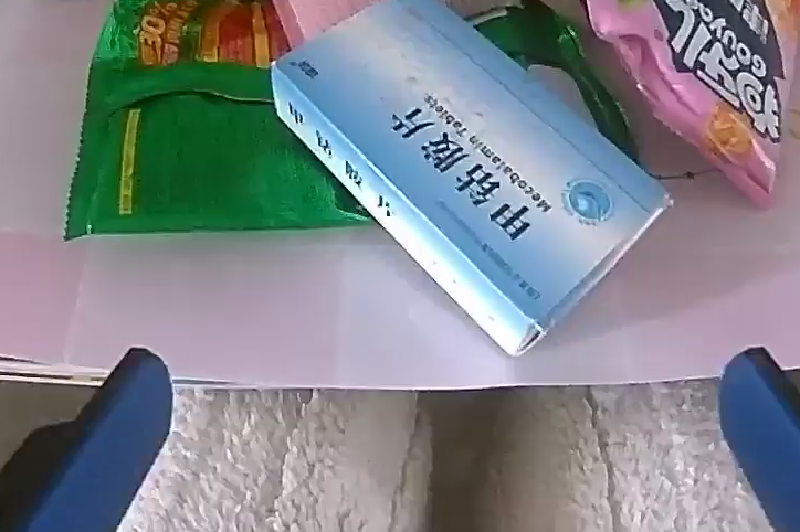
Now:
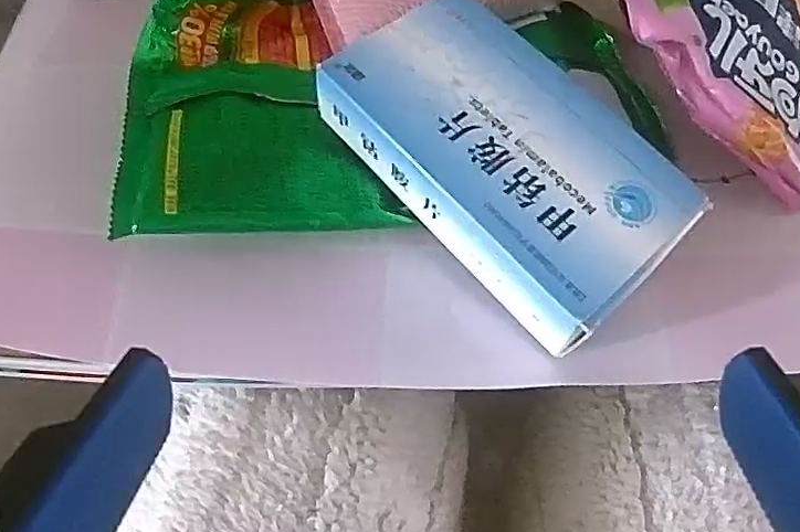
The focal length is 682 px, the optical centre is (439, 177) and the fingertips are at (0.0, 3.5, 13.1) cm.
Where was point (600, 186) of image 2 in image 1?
[557, 183]
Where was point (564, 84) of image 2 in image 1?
[522, 80]
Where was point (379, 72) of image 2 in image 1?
[333, 69]
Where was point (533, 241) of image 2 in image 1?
[486, 239]
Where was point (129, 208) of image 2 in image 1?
[85, 208]
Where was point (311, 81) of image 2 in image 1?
[267, 79]
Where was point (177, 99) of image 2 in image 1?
[135, 99]
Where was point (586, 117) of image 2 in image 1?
[543, 114]
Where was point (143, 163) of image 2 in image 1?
[100, 163]
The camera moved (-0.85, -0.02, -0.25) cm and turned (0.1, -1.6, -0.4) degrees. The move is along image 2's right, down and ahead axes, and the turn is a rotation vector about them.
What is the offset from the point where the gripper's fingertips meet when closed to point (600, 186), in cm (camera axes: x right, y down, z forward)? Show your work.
Match in image 1: (557, 183)
Lens distortion: too large to triangulate
Depth ≈ 22.6 cm
Right of the camera ≈ 5.5 cm
Down from the camera ≈ 0.3 cm
From the fingertips = (right, down, depth) − fingertips = (5.5, 0.3, 22.6) − (0.0, 3.5, 13.1) = (5.5, -3.2, 9.5) cm
Between the fingers? no
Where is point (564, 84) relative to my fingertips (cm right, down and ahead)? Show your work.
Match in image 1: (522, 80)
Lens distortion: small
Corrected for the turn = (522, 80) rotated by (-0.1, 1.6, 0.4) degrees = (542, 81)
Shift in x = 542 − 564 = -22 px
Pixels from centre = 542 − 439 = 103 px
Depth = (focal length × move right − pixels from centre × move ahead) ÷ shift = (682 × (-0.85) − 103 × (-0.25)) ÷ (-22) = (-579.7 − (-25.75)) ÷ (-22) = -553.95 ÷ (-22) = 25.2 cm
Right of the camera = (x − centre x) × depth ÷ focal length = (564 − 439) × 25.2 ÷ 682 = 4.6 cm
Down from the camera = (y − centre y) × depth ÷ focal length = (84 − 177) × 25.2 ÷ 682 = -3.4 cm
From the fingertips = (right, down, depth) − fingertips = (4.6, -3.4, 25.2) − (0.0, 3.5, 13.1) = (4.6, -6.9, 12.1) cm
Between the fingers? no
